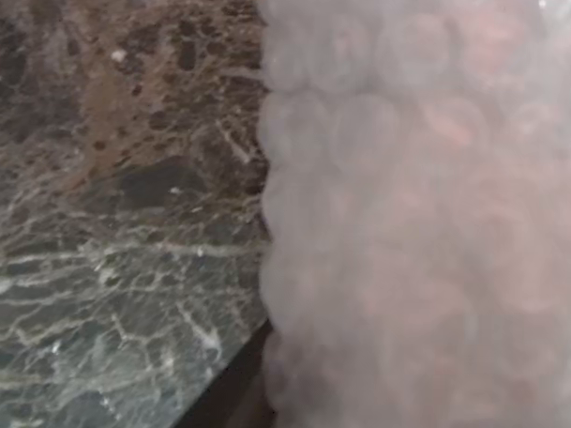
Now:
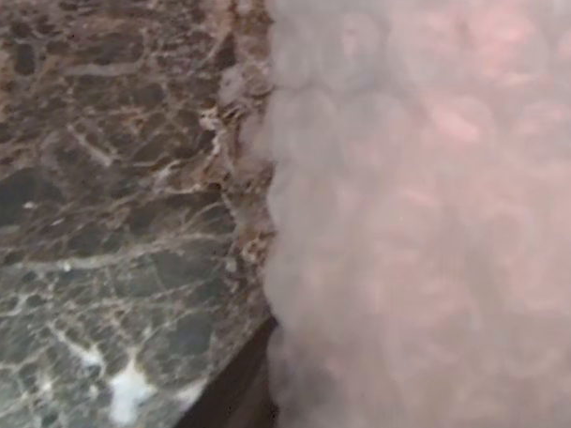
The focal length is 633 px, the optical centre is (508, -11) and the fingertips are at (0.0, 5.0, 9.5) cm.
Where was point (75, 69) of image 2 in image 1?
[228, 70]
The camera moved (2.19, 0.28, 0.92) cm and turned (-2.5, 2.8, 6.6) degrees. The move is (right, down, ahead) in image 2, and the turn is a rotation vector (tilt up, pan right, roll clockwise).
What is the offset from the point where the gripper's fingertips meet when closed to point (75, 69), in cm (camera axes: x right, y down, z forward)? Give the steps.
In image 1: (228, 70)
Lens distortion: small
Without the rotation = (228, 70) rotated by (2.5, -2.8, -6.6) degrees = (202, 78)
Shift in x = 202 − 75 = 127 px
Pixels from centre = 202 − 508 = -306 px
Depth = (focal length × move right − pixels from centre × move ahead) / shift = (633 × 2.19 − (-306) × 0.92) / 127 = (1386.27 − (-281.52)) / 127 = 1667.79 / 127 = 13.1 cm
Right of the camera = (x − centre x) × depth / focal length = (75 − 508) × 13.1 / 633 = -9.0 cm
Down from the camera = (y − centre y) × depth / focal length = (69 − (-11)) × 13.1 / 633 = 1.7 cm
Offset = (right, down, depth) − fingertips = (-9.0, 1.7, 13.1) − (0.0, 5.0, 9.5) = (-9.0, -3.3, 3.6) cm
Between the fingers? no
